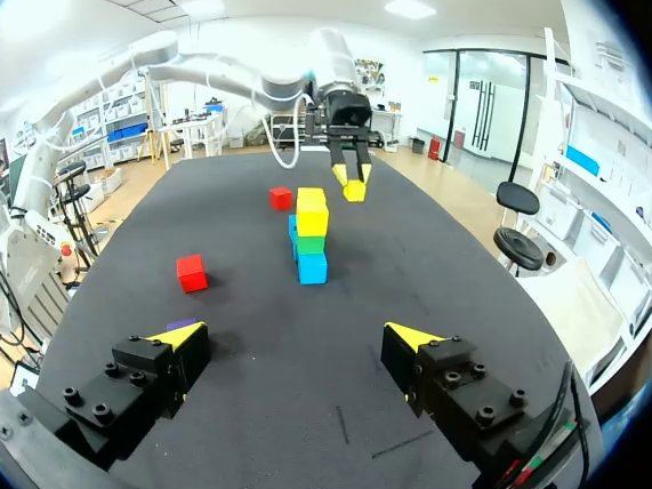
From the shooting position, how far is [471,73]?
2810 millimetres

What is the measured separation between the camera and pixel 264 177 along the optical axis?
1.795ft

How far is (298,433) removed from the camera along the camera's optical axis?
0.474ft

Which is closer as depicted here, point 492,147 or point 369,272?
point 369,272

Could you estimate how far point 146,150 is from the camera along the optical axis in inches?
129.08

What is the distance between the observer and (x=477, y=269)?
33.3 centimetres

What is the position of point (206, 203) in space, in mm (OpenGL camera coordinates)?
(-232, 79, -424)

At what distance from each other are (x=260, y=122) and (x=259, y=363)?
422.2cm

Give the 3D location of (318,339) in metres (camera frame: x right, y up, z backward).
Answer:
(-0.007, -0.092, -0.221)

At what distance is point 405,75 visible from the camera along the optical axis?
12.308 ft

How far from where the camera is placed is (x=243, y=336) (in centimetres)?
21.4

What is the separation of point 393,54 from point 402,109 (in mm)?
1185

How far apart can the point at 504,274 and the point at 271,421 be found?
39.5 centimetres

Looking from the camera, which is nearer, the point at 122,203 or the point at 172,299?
the point at 172,299

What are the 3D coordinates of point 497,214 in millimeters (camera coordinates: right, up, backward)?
(2170, 367, -2466)

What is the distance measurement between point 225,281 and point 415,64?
209.89 inches

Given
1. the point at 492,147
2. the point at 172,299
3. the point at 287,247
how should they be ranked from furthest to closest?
the point at 492,147, the point at 287,247, the point at 172,299

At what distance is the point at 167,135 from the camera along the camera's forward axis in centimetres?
315.2

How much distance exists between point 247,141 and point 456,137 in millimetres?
3805

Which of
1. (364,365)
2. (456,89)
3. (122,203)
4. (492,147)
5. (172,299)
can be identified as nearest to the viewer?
(364,365)

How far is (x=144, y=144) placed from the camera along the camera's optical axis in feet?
10.504

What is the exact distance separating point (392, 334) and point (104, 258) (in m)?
0.414

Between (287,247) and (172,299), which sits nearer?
(172,299)
